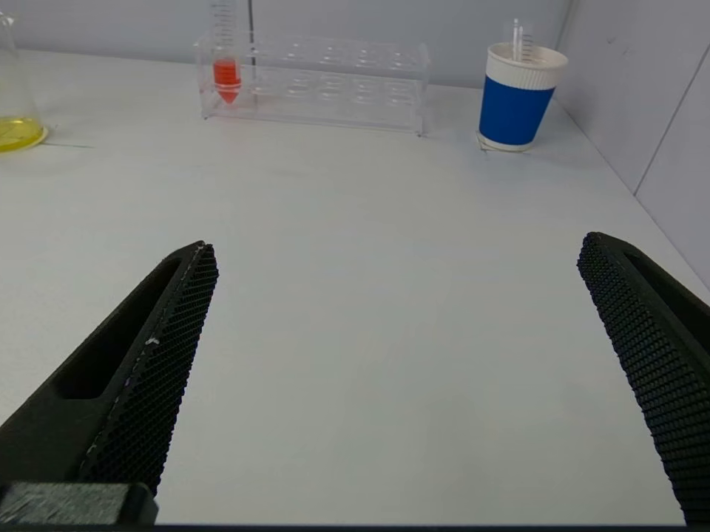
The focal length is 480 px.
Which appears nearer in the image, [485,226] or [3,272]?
[3,272]

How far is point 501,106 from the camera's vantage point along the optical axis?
478 millimetres

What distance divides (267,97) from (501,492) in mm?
483

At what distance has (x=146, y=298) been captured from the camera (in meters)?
0.102

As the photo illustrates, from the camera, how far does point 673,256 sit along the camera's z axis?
0.378 meters

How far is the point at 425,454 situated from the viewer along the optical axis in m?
0.230

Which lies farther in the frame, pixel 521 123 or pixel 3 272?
pixel 521 123

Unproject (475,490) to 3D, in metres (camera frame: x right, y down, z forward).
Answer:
(0.055, 0.103, 0.217)

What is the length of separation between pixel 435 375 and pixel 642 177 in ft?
1.028

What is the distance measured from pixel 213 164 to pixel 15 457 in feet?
1.313

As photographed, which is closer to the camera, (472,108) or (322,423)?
(322,423)

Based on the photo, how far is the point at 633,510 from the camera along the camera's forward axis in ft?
0.702

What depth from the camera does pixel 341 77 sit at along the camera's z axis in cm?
64.1

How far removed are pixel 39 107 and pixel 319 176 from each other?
325 mm

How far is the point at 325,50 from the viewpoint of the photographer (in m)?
0.651

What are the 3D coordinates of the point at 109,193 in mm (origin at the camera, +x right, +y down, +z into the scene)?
(-199, -59, 390)

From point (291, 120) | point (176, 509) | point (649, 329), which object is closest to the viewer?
point (649, 329)

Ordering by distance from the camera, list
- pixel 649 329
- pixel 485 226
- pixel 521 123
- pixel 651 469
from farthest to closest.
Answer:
pixel 521 123, pixel 485 226, pixel 651 469, pixel 649 329

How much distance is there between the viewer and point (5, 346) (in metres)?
0.264

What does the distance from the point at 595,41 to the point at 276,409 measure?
0.547 meters

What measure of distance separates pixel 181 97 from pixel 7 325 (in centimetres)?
36.4

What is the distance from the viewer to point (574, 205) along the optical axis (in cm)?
42.6

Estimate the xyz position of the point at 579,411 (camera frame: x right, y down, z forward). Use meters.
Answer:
(0.121, 0.078, 0.255)
